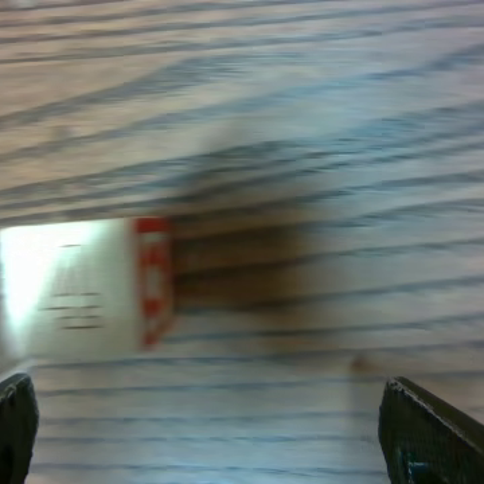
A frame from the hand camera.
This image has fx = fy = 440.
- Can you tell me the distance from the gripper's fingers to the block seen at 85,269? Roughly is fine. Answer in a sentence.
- The distance from the fingertips to the block seen at 85,269 is 4 cm.
